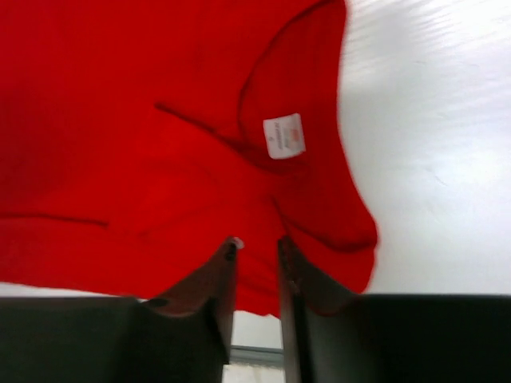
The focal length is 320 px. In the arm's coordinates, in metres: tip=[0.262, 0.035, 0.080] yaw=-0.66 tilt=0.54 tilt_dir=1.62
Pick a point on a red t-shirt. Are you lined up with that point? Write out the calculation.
Red t-shirt: at (139, 104)
Where the gripper would land: (300, 178)
Gap right in the image ≈ -0.128 m
Gap up in the image ≈ 0.045 m
Image right, in the arm's axes = (cos(yaw), sin(yaw)) = (cos(-0.66), sin(-0.66)) = (0.790, -0.613)
Image up, in the arm's axes = (-sin(yaw), cos(yaw)) = (0.613, 0.790)
Move = gap right * image right + gap up * image up = -0.128 * (0.790, -0.613) + 0.045 * (0.613, 0.790) = (-0.074, 0.114) m
New position = tip + move = (0.262, 0.035) + (-0.074, 0.114) = (0.188, 0.149) m
Length of the move = sqrt((-0.074)^2 + 0.114^2) = 0.136 m
Lined up (within 0.02 m)? 0.136 >= 0.02, so no
